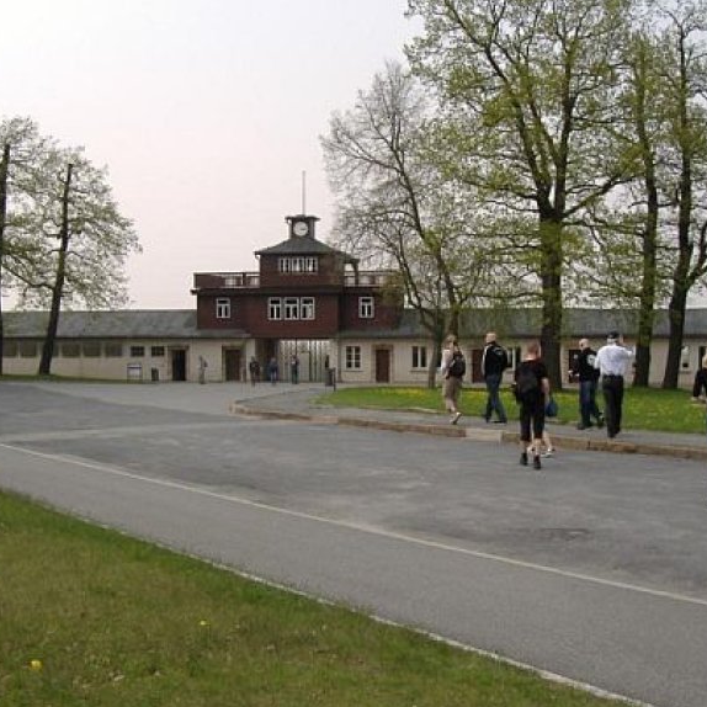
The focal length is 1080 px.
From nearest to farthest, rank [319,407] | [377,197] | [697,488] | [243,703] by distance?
1. [243,703]
2. [697,488]
3. [319,407]
4. [377,197]

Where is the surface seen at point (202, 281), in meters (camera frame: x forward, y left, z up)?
(76.74, 10.75, 5.14)

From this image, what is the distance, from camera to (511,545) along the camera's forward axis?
1008 centimetres

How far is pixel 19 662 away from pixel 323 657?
1.56 meters

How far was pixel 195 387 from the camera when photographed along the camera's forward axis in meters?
55.5

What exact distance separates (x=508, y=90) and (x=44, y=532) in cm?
2895

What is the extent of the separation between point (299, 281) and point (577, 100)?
3932 cm

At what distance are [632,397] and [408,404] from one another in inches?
361

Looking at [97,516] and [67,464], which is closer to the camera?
[97,516]

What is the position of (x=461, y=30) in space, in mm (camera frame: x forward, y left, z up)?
(37777, -3785, 11355)

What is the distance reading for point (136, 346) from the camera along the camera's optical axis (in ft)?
252

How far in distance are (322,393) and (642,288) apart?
12919 millimetres

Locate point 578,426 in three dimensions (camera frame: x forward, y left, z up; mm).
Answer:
(21322, -4459, -1454)

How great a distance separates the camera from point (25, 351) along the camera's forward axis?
77.7 meters

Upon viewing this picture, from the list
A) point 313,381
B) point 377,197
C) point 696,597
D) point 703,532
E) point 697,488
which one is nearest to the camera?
point 696,597

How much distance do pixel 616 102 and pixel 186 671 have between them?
33939 mm

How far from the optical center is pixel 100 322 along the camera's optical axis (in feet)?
256

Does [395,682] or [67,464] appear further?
[67,464]

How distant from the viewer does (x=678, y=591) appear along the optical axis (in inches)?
316

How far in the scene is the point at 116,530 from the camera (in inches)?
405

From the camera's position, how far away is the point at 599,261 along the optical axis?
113ft

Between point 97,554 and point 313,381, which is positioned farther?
point 313,381

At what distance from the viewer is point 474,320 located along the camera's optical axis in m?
49.8
